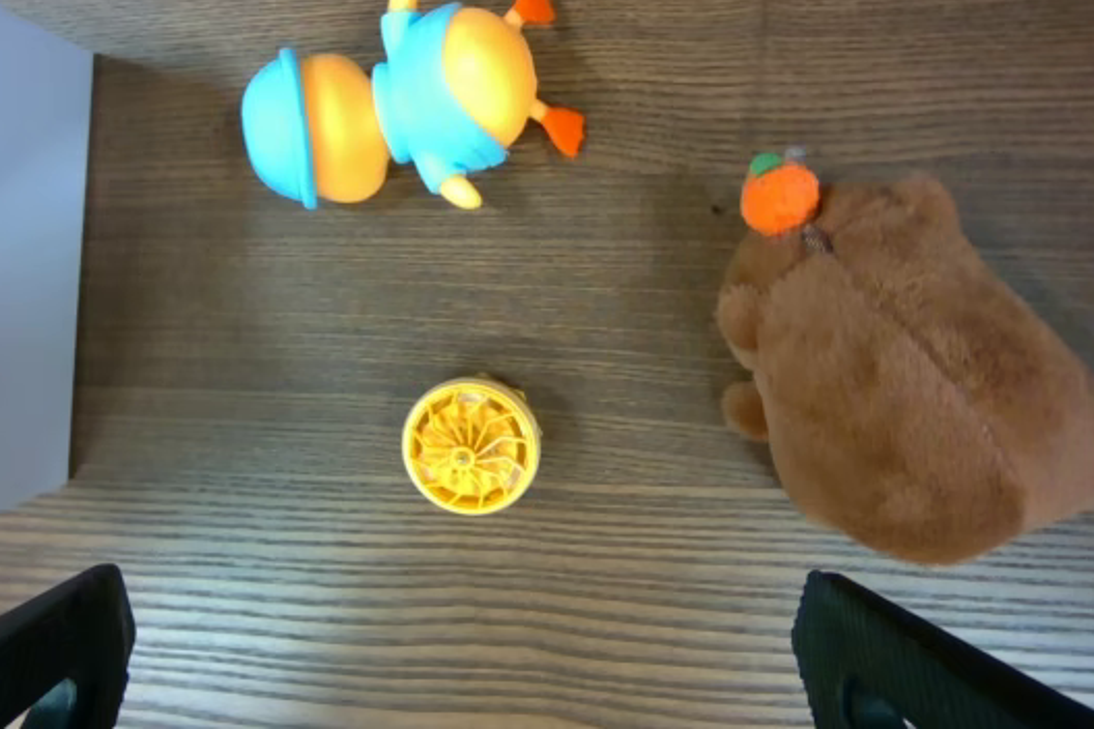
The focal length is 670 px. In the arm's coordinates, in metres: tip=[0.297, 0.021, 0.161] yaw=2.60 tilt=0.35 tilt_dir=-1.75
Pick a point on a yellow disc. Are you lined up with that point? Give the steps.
Yellow disc: pixel (471, 427)
Going straight down, the gripper lands at: (524, 408)
Gap right in the picture ≈ -0.020 m
Gap up in the picture ≈ -0.007 m
Picture right, in the arm's axes = (cos(yaw), sin(yaw)) = (cos(2.60), sin(2.60)) = (-0.857, 0.516)
Picture up, in the arm's axes = (-sin(yaw), cos(yaw)) = (-0.516, -0.857)
Move = gap right × picture right + gap up × picture up = -0.020 × (-0.857, 0.516) + (-0.007) × (-0.516, -0.857) = (0.021, -0.004) m
New position = tip + move = (0.297, 0.021) + (0.021, -0.004) = (0.318, 0.017) m
Distance to move = √(0.021² + (-0.004)²) = 0.021 m
Lined up (within 0.02 m)? 0.021 ≥ 0.02, so no
